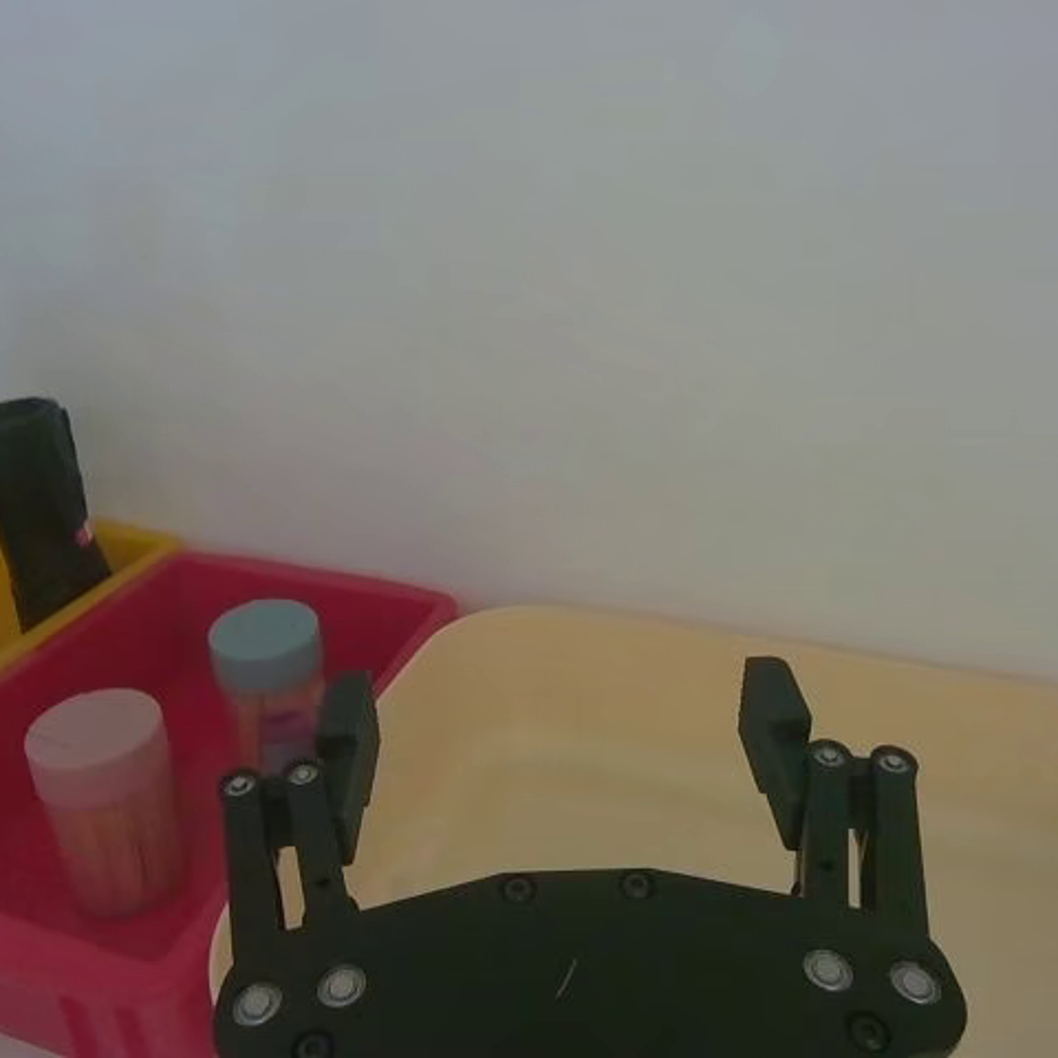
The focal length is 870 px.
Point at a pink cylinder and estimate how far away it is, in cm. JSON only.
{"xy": [95, 750], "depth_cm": 32.3}
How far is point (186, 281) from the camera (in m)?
0.440
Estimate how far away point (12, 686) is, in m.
0.385
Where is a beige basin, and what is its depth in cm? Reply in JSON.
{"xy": [556, 737], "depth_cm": 43.7}
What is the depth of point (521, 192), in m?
0.367
